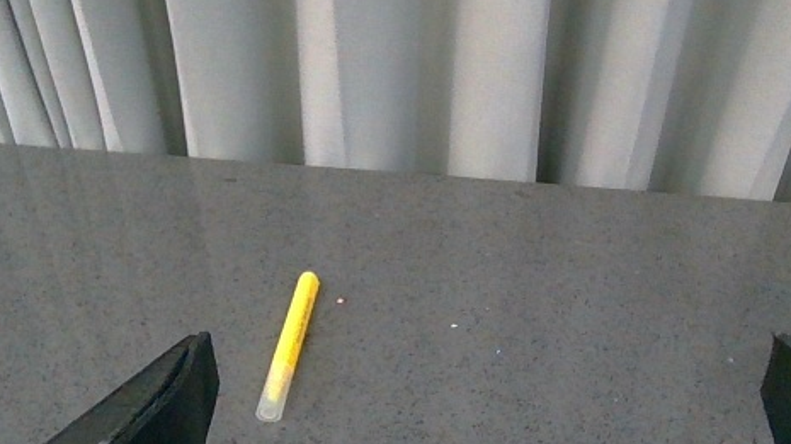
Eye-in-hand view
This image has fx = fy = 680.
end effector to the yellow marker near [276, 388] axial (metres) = 0.231
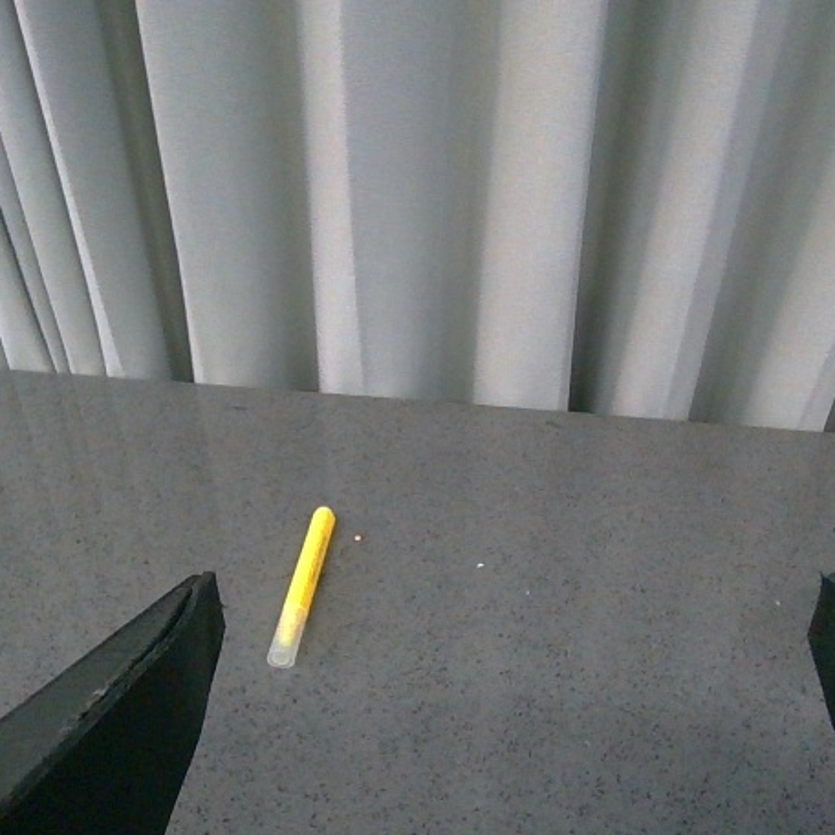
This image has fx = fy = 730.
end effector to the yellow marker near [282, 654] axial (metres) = 0.218
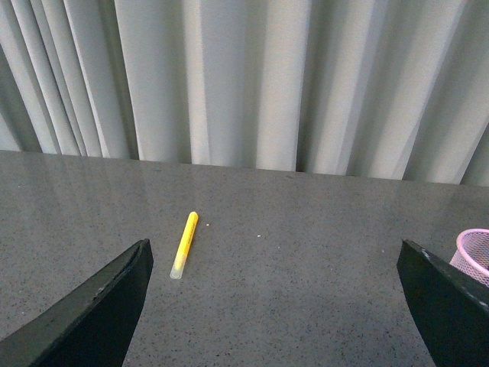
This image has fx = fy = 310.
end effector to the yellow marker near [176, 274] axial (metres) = 0.216
